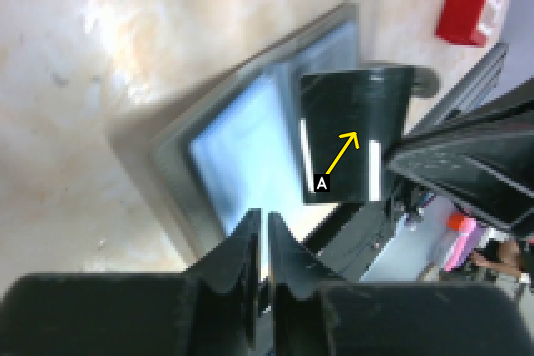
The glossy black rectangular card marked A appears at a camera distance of 0.171 m.
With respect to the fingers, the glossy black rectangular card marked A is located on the right.
